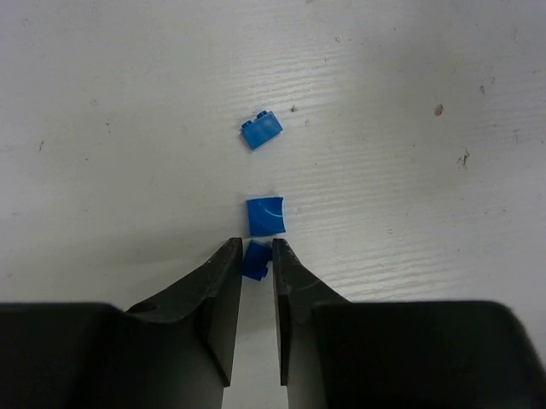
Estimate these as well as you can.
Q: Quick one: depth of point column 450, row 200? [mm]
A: around 163 mm
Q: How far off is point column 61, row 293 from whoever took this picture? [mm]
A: around 147 mm
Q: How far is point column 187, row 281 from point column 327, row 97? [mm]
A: around 104 mm
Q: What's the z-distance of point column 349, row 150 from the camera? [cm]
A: around 15.5 cm
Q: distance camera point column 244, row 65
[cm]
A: around 14.7 cm
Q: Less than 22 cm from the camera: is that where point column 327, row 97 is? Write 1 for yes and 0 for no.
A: 1
